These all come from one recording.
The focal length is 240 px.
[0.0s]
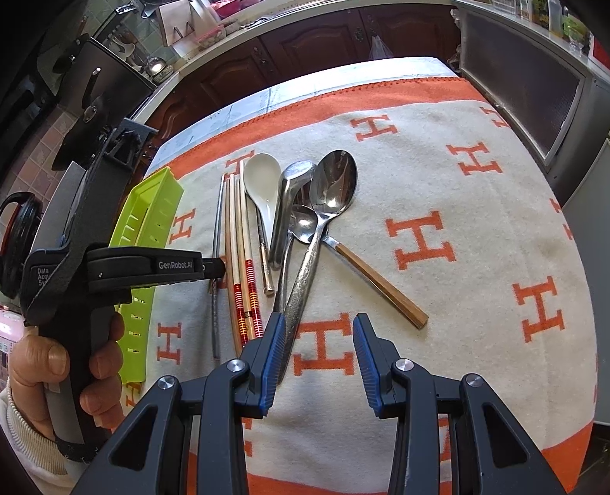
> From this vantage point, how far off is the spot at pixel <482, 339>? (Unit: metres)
The depth is 0.121 meters.
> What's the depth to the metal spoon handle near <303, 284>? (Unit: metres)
Around 0.187 meters.
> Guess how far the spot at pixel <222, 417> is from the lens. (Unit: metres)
Roughly 0.049 meters.
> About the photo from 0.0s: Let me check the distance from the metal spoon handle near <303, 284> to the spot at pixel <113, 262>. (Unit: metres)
About 0.137 meters apart.
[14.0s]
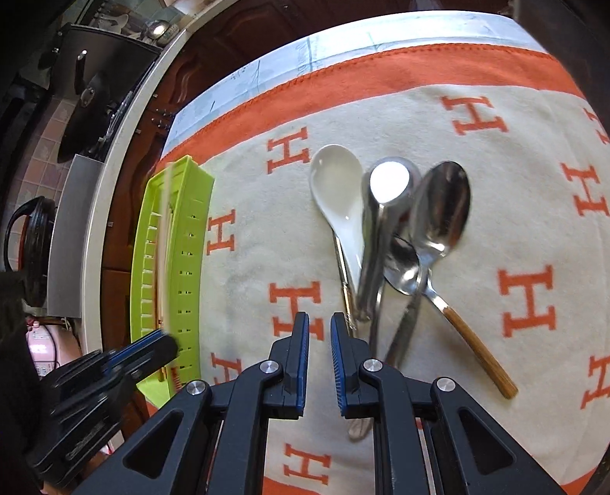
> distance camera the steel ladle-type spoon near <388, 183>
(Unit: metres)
Around 0.143 meters.
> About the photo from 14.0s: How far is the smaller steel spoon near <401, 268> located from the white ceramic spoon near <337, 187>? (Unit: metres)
About 0.074 meters apart.
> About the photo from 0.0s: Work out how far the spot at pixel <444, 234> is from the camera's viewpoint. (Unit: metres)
0.164 meters or so.
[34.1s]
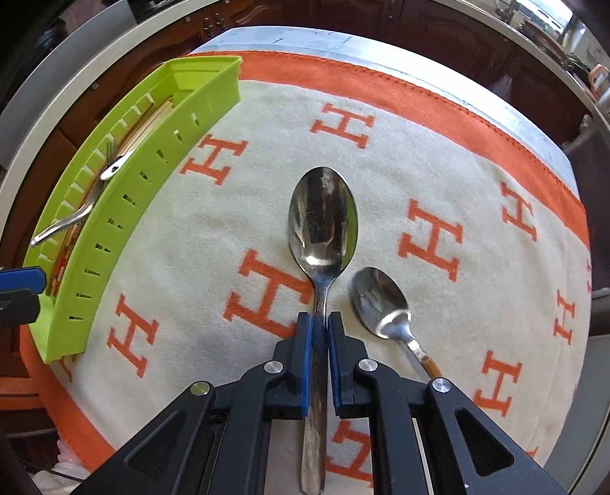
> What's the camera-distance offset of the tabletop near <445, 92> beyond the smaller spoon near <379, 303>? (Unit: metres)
Close to 0.084 meters.
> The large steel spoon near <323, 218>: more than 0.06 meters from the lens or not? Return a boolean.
true
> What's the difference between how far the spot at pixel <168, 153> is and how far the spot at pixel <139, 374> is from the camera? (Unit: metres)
Roughly 0.035 meters.
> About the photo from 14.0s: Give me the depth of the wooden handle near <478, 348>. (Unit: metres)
The camera is 0.107 meters from the wooden handle near <478, 348>.
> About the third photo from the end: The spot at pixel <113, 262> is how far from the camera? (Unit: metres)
Close to 0.085 meters.
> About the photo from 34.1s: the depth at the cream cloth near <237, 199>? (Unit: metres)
0.159 meters or so.
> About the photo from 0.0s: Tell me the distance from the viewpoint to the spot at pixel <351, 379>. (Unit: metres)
Its depth is about 0.145 meters.
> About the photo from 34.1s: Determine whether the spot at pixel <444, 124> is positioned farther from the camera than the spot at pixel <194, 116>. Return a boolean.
true
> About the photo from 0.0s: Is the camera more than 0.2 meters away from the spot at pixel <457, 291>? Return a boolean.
false
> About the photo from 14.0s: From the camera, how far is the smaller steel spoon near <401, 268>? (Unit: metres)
Looks like 0.145 meters.
